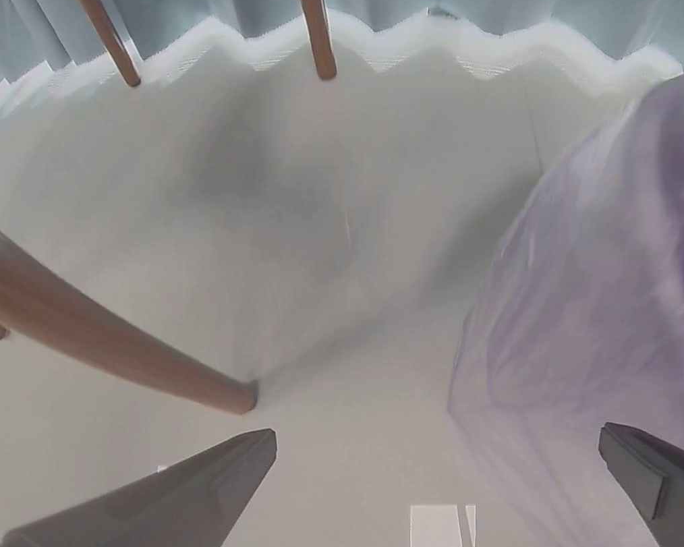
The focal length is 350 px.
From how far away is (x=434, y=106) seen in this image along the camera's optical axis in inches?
16.77

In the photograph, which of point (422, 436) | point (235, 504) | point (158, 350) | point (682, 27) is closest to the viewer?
point (235, 504)

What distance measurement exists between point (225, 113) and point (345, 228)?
272 mm

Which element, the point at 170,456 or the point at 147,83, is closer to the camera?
the point at 170,456

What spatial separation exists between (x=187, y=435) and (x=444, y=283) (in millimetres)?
286

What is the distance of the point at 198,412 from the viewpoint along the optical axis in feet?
1.04

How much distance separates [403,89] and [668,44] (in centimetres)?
51.5

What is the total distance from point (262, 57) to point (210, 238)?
33.8cm

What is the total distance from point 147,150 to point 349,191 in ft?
1.03

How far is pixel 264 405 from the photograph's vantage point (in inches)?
12.23

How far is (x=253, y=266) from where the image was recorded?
0.37 metres

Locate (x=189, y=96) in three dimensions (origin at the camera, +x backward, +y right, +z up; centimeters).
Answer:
(-50.7, -24.9, 26.9)

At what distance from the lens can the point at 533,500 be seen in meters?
0.24

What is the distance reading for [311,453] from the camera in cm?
28.8

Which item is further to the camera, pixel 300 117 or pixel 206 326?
pixel 300 117

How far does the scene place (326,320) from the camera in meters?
0.33

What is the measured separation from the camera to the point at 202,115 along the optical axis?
1.582ft

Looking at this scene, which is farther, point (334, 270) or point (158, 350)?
point (334, 270)

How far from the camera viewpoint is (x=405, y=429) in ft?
0.93

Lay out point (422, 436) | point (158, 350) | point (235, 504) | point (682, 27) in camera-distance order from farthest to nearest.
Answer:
point (682, 27) > point (422, 436) > point (158, 350) > point (235, 504)

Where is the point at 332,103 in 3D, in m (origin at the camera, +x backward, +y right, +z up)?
(-0.453, -0.020, 0.231)

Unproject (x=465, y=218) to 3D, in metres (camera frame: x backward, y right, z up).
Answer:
(-0.353, 0.131, 0.060)

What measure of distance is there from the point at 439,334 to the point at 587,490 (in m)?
0.20
